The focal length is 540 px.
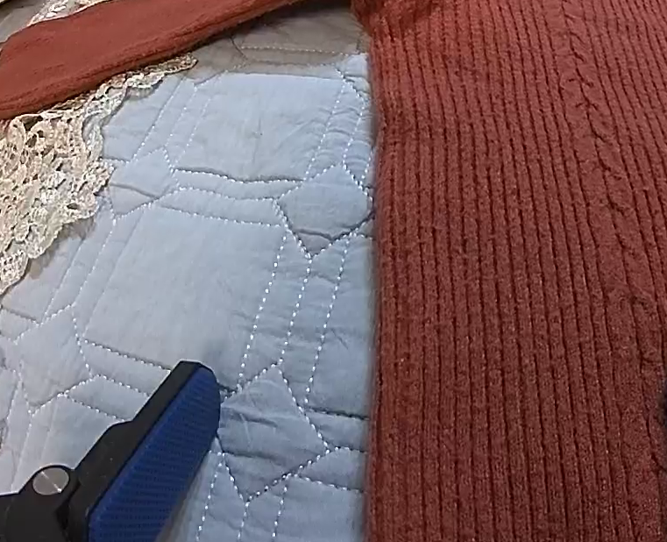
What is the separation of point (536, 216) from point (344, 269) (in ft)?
0.159

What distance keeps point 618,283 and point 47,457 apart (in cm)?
14.2

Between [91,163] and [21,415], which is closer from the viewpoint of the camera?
[21,415]

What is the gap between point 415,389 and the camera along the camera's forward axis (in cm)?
10.6

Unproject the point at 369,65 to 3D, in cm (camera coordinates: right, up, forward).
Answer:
(1.0, 6.7, 16.9)

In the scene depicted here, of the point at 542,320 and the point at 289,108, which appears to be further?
the point at 289,108

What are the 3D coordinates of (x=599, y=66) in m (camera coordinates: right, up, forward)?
(0.084, 0.066, 0.149)

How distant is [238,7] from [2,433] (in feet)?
0.529

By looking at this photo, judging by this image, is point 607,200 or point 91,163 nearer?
point 607,200

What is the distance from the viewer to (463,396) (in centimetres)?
10.3

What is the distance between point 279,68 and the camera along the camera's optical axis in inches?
7.01

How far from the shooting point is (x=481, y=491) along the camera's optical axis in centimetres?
9.3

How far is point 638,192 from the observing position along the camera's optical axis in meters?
0.121

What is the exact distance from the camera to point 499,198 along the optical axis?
0.416 feet

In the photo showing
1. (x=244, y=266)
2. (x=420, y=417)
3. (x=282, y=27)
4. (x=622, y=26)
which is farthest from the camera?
(x=282, y=27)

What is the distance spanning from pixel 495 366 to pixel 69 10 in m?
0.288

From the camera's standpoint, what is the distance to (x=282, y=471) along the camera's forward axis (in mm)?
108

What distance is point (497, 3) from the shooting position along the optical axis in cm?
16.9

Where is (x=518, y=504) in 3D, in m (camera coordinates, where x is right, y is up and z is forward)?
(0.032, -0.045, 0.090)

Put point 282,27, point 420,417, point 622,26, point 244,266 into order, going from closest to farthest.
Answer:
point 420,417
point 244,266
point 622,26
point 282,27

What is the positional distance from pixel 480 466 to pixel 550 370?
0.025m

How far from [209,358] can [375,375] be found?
4.0cm

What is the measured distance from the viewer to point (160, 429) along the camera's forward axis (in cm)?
9.2
